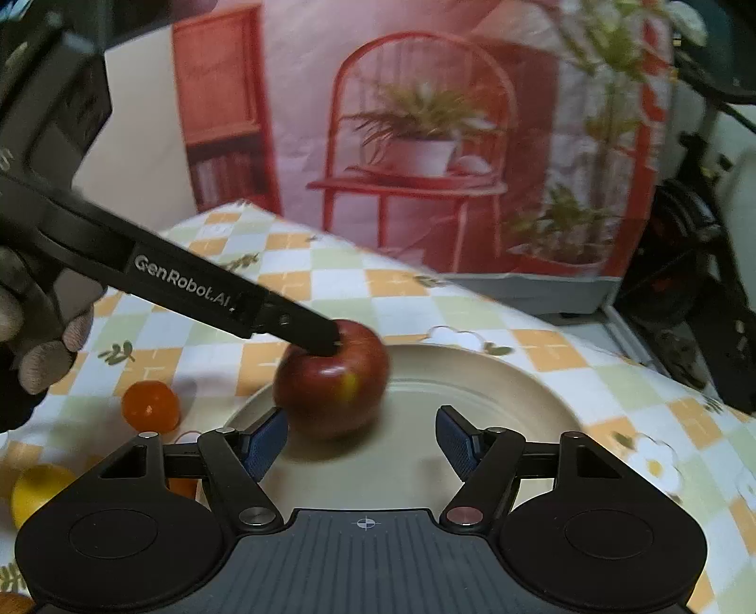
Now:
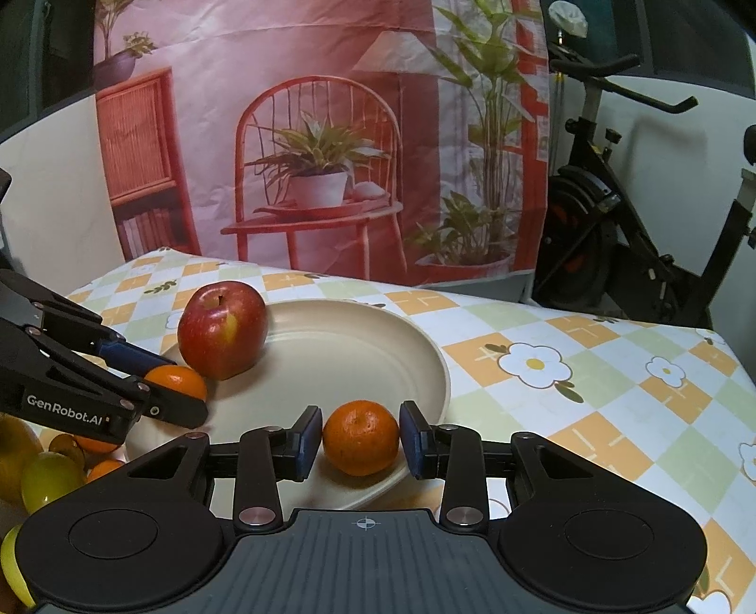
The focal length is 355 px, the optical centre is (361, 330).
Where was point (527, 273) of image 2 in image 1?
[614, 280]
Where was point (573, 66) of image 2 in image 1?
[699, 80]
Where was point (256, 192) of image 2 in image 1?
[350, 149]
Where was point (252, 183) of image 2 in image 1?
[347, 138]
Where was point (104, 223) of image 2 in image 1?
[175, 161]
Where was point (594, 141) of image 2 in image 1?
[705, 162]
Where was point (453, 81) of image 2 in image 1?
[576, 66]
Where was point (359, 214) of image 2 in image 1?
[460, 189]
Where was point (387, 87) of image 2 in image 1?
[506, 58]
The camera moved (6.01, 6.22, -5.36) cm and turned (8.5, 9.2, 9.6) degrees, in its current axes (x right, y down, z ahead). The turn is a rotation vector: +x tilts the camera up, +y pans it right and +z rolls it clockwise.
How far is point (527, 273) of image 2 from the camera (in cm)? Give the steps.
In image 1: (614, 280)
Lens distortion: too large to triangulate
Depth by eye ≈ 111.4 cm
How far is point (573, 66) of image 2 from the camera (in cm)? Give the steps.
In image 1: (699, 80)
Lens distortion: too large to triangulate
Depth by eye ≈ 59.3 cm
